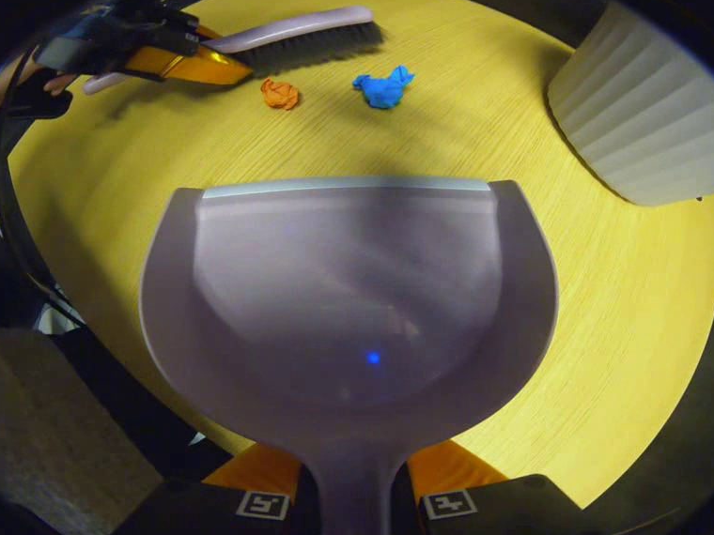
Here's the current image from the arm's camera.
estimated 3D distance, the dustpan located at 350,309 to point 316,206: 7.1 cm.
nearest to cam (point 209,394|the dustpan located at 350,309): Point 209,394.
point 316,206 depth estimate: 17.6 cm.
